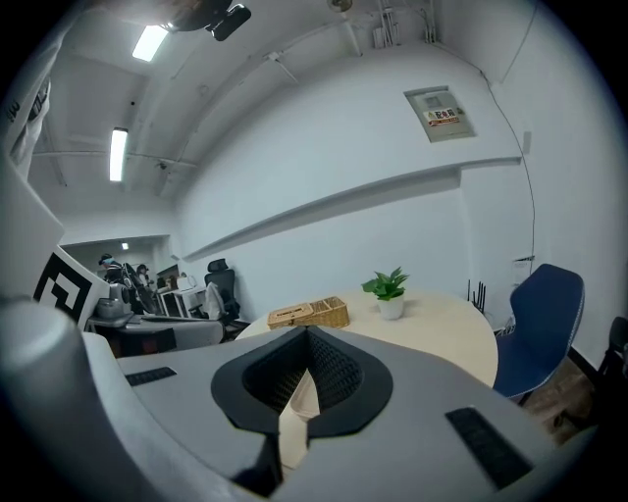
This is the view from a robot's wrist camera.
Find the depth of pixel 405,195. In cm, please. around 102.4 cm
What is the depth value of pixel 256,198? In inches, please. around 60.0 in
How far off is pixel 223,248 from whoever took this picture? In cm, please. around 213.1 cm
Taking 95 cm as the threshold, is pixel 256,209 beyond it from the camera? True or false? true
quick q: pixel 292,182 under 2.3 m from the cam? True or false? true
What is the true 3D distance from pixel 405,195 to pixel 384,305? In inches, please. around 37.9 in
